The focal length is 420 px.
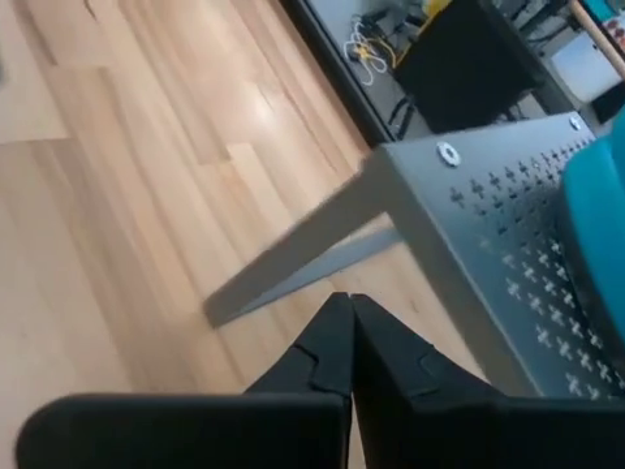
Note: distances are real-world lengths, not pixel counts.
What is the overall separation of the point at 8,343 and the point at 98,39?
0.20m

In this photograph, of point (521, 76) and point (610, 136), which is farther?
point (521, 76)

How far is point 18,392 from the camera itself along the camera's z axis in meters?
0.17

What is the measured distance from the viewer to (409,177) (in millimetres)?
124

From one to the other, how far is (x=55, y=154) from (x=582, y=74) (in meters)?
1.92

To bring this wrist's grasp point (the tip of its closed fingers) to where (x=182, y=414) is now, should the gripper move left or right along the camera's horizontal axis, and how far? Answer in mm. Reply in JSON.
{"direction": "left", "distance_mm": 22}

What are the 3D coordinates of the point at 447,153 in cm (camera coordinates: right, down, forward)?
(4.5, -2.7, 14.1)

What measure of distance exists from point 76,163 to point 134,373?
0.12 m

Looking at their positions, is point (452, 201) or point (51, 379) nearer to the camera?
point (452, 201)

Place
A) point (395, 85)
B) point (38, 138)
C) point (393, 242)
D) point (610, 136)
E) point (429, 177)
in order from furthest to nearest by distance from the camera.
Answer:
1. point (395, 85)
2. point (393, 242)
3. point (38, 138)
4. point (610, 136)
5. point (429, 177)

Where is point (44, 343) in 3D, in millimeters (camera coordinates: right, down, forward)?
(-117, 47, 185)

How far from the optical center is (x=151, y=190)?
250 millimetres

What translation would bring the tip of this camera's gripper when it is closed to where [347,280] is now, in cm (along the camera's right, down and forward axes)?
(1.3, 1.4, 19.5)

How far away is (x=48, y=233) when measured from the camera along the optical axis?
0.21 metres

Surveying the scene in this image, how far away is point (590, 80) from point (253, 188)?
1.81m

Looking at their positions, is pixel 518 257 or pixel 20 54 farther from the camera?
pixel 20 54

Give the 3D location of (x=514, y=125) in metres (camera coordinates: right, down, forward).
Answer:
(0.094, -0.050, 0.196)

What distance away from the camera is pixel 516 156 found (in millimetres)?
175

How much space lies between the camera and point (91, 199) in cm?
22.7

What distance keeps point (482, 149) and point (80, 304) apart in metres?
0.19

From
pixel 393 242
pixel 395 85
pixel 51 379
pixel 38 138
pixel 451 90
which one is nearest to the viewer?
pixel 51 379

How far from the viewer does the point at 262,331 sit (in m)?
0.25

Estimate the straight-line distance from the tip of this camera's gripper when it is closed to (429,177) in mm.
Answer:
48

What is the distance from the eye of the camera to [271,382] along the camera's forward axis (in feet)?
0.20

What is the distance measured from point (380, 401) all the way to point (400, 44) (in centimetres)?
260.5

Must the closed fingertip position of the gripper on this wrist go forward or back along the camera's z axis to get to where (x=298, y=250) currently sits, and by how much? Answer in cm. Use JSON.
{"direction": "forward", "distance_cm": 5.6}

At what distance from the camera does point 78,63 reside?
0.26 metres
